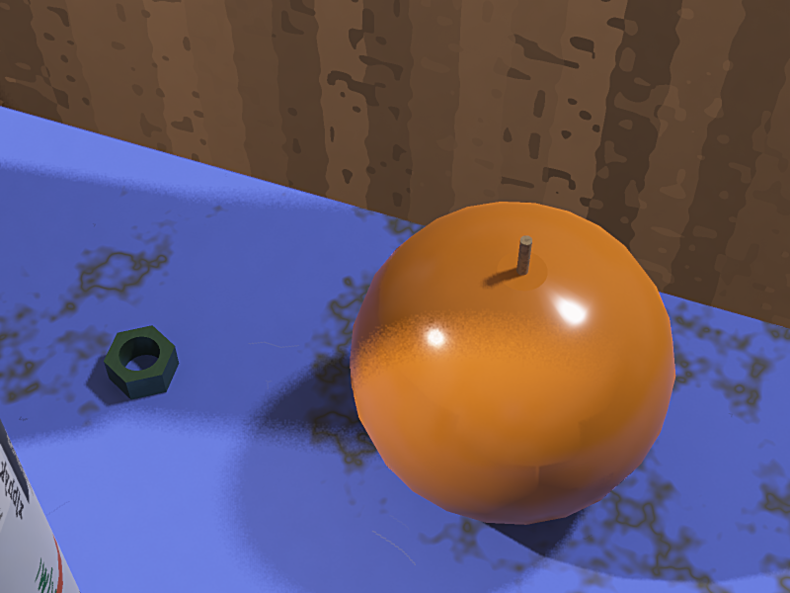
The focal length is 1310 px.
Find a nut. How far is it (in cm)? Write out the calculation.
Position in the image: (135, 348)
Edges: (106, 370), (176, 354)
Span in the image = √((176 − 106)² + (370 − 354)²) = 72 px
Physical span ≈ 1.8 cm
Depth = focal length × physical span / span in the image = 1310 × 1.8 / 72 = 32.8 cm
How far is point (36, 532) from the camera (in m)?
0.221
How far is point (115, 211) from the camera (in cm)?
37.7
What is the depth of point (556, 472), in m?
0.275
